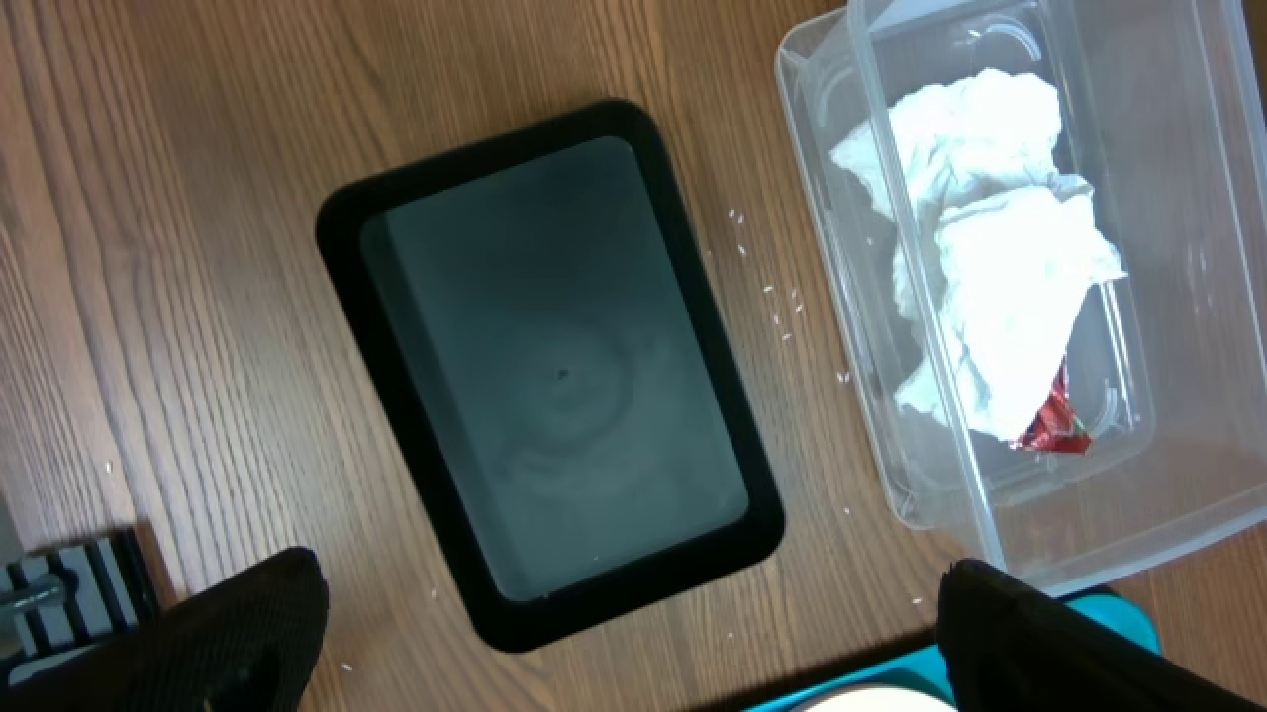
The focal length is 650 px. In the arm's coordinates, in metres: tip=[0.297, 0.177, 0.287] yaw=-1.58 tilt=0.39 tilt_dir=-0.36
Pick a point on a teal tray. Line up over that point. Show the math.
Teal tray: pixel (913, 671)
Going straight down, the gripper lands at: (563, 368)
Gap right in the picture ≈ 0.233 m
Gap up in the picture ≈ -0.204 m
Picture right, in the arm's axes = (cos(yaw), sin(yaw)) = (cos(-1.58), sin(-1.58)) = (-0.009, -1.000)
Picture up, in the arm's axes = (-sin(yaw), cos(yaw)) = (1.000, -0.009)
Move = gap right × picture right + gap up × picture up = 0.233 × (-0.009, -1.000) + (-0.204) × (1.000, -0.009) = (-0.206, -0.231) m
New position = tip + move = (0.297, 0.177) + (-0.206, -0.231) = (0.091, -0.054) m
Distance to move = √((-0.206)² + (-0.231)²) = 0.310 m
Lined up before the move (within 0.02 m)? 0.310 ≥ 0.02, so no
